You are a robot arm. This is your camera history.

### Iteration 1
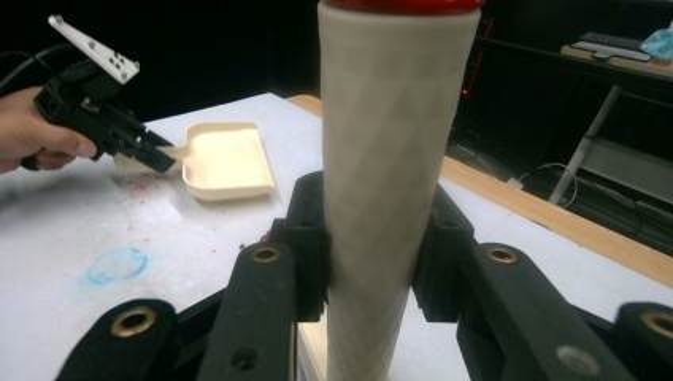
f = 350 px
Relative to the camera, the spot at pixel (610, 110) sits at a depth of 1.30 m.
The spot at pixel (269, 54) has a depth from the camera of 1.35 m.
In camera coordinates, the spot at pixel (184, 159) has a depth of 0.44 m.

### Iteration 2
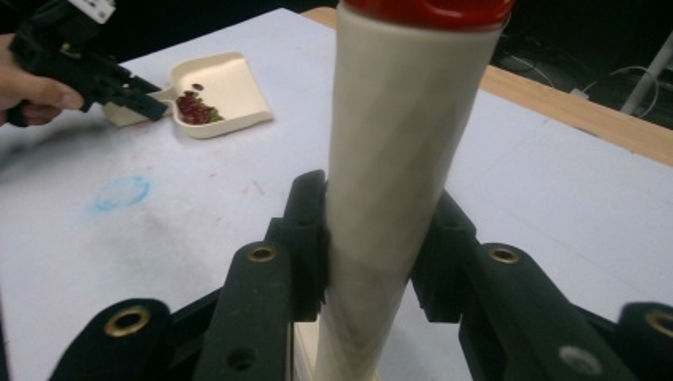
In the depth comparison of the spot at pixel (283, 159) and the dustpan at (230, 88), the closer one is the spot at pixel (283, 159).
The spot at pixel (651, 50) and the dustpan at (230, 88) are 1.59 m apart.
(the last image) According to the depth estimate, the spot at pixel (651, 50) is 1.28 m from the camera.
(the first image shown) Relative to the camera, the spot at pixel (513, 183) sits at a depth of 1.66 m.
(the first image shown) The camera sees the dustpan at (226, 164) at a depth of 0.45 m.
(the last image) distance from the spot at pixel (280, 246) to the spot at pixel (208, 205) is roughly 0.26 m
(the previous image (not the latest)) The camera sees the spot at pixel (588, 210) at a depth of 1.60 m.
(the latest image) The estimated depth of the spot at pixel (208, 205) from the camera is 0.31 m.
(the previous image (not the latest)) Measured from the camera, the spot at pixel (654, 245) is 1.44 m away.
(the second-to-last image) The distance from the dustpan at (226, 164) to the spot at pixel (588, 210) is 1.76 m.
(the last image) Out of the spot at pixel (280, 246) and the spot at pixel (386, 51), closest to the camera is the spot at pixel (386, 51).
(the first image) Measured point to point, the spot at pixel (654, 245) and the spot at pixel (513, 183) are 0.59 m apart.
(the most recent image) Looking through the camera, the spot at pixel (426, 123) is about 0.06 m away.
